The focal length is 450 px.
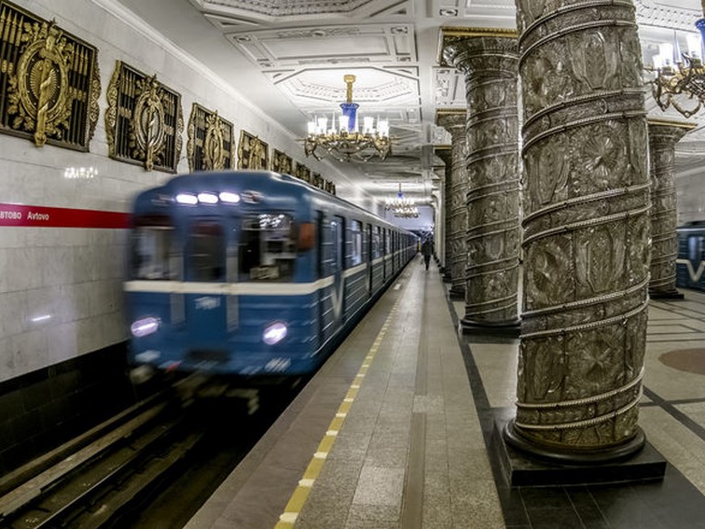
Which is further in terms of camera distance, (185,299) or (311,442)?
(185,299)

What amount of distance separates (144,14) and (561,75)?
6933 millimetres

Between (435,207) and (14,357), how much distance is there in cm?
3115

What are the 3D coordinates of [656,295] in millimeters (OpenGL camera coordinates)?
(9146, -929, -13179)

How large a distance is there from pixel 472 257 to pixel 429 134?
878 cm

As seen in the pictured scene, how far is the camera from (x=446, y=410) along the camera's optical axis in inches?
175

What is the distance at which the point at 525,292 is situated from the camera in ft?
10.7

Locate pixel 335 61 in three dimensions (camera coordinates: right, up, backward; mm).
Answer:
(-350, 4204, -9241)

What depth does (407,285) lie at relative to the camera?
1773cm

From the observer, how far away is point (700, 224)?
14.6 meters

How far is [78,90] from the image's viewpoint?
630cm

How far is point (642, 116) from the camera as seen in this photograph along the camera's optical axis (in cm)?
292

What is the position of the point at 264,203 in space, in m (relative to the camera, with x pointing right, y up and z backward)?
(-0.95, 0.65, -4.85)

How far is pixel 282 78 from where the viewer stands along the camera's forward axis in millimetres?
10363

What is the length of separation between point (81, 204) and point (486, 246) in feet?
20.8

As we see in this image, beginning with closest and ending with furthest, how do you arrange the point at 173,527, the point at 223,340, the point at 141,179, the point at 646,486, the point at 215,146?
1. the point at 646,486
2. the point at 173,527
3. the point at 223,340
4. the point at 141,179
5. the point at 215,146

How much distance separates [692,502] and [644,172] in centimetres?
209

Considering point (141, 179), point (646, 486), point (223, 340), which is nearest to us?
point (646, 486)

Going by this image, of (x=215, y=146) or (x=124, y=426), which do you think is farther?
(x=215, y=146)

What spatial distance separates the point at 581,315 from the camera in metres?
2.90

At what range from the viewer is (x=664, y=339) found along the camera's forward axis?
7712 mm

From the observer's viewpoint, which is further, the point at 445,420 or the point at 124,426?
the point at 124,426

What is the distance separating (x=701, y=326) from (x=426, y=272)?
15.8m
